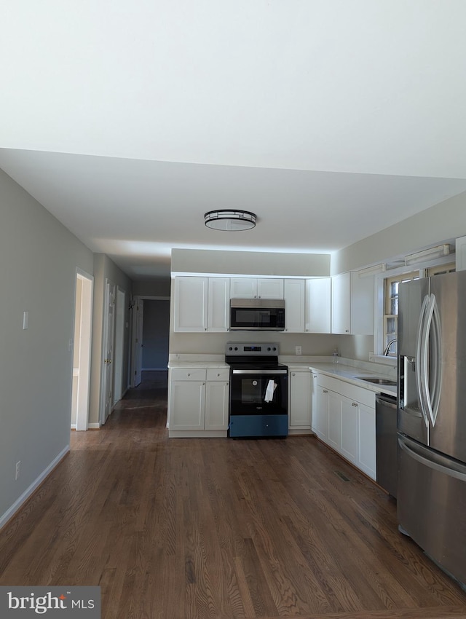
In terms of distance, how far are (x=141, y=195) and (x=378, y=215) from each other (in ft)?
6.39

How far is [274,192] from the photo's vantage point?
2947 millimetres

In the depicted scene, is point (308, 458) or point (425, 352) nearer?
point (425, 352)

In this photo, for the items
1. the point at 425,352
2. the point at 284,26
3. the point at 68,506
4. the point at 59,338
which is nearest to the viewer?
the point at 284,26

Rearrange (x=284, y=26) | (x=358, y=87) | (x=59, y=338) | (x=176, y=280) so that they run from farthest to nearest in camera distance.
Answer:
(x=176, y=280)
(x=59, y=338)
(x=358, y=87)
(x=284, y=26)

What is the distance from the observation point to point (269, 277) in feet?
17.8

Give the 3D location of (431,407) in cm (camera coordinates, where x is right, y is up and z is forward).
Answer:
(115, -57, 238)

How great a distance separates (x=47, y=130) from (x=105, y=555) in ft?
7.58

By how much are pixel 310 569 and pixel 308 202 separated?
2.44m

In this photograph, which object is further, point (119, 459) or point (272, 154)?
point (119, 459)

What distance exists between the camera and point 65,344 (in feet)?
13.8

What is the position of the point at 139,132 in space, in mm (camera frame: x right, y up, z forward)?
(-419, 791, 1837)

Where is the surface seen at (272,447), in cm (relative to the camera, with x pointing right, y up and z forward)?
(46, -158, 470)

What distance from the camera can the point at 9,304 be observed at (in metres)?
2.73

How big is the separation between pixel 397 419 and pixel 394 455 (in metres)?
0.48

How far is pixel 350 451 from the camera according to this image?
4031 mm

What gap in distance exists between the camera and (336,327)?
513 cm

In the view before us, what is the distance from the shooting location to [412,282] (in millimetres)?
2650

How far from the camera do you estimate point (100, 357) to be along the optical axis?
5.54 m

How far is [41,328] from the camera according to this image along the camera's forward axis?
3.41 m

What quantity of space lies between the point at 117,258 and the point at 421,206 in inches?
165

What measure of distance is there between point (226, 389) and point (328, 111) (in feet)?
12.7
